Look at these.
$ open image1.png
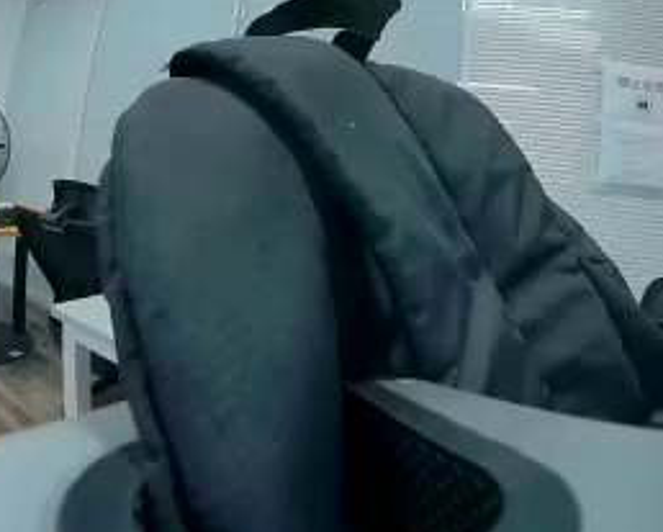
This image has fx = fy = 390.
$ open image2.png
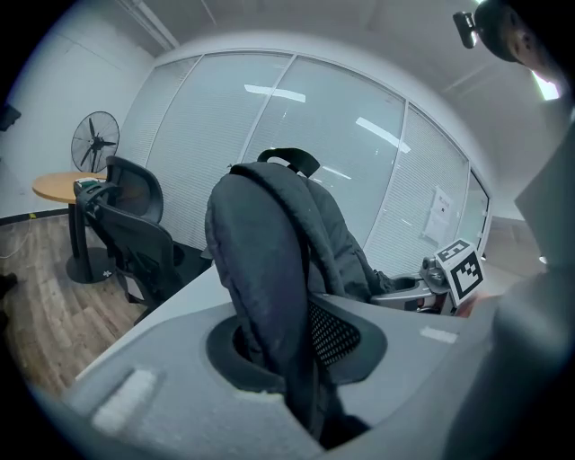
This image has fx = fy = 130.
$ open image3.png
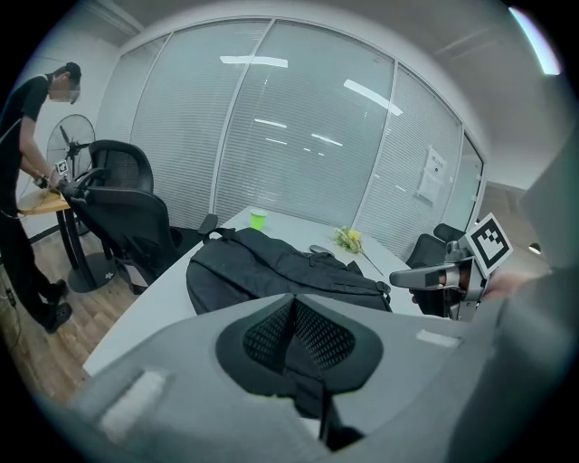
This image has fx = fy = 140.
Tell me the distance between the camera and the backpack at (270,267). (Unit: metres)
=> Approx. 0.32 metres
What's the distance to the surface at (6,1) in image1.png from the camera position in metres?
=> Approx. 2.01 metres
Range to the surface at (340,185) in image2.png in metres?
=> Approx. 0.91 metres
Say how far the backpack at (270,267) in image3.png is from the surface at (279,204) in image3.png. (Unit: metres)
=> Approx. 0.70 metres
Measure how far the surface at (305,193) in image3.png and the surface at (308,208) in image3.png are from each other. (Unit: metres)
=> Approx. 0.11 metres
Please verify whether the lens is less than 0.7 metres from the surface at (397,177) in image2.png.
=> No
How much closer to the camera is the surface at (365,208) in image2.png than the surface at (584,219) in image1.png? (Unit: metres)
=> 0.42 metres
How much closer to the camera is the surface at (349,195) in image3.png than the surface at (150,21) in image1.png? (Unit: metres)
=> 0.81 metres
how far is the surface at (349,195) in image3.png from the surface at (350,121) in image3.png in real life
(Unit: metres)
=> Approx. 0.55 metres
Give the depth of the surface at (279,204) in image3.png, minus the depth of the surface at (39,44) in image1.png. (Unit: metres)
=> -1.12 metres
